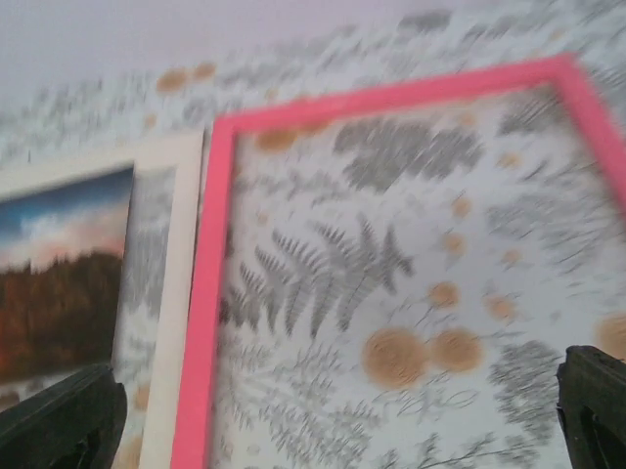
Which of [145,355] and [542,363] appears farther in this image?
[145,355]

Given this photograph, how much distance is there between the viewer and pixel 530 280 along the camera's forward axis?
0.29 metres

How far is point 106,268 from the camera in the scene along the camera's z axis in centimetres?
35.7

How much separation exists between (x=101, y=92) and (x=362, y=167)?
35.7 centimetres

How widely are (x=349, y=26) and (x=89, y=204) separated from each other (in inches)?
13.62

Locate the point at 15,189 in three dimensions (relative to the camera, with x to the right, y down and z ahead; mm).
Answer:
(-317, -48, 444)

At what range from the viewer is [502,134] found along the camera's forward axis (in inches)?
14.21

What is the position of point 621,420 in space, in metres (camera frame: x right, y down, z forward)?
(0.055, 0.033, 0.073)

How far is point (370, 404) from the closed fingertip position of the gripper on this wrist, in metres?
0.19

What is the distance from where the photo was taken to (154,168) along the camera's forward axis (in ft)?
1.38

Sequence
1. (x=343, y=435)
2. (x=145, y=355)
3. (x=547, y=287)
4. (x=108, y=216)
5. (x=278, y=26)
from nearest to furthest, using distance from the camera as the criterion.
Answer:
(x=343, y=435), (x=547, y=287), (x=145, y=355), (x=108, y=216), (x=278, y=26)

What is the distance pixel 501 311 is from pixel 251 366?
0.17 metres

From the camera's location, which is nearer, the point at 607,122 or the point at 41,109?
the point at 607,122

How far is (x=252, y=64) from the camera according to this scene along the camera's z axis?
0.49 meters

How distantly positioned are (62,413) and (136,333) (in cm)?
27.2

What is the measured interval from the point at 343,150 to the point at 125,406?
12.65 inches

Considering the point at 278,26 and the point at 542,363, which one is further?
the point at 278,26

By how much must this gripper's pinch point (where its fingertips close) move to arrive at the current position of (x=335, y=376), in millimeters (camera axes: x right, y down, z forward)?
(12, 60, 182)

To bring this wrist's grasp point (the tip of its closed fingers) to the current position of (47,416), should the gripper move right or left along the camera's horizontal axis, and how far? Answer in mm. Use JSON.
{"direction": "left", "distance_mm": 46}

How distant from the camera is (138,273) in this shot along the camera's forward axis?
0.35 m

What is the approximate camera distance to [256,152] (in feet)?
1.33

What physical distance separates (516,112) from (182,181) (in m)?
0.31

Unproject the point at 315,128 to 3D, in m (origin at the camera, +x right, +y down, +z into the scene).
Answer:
(0.002, -0.103, 0.409)

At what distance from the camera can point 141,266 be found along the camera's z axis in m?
0.36

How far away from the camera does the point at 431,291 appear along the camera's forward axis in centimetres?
29.6

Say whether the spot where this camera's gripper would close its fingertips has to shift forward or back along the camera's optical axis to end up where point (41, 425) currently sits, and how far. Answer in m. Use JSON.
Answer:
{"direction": "back", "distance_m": 0.028}

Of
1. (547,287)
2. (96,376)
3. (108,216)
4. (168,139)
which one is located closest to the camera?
(96,376)
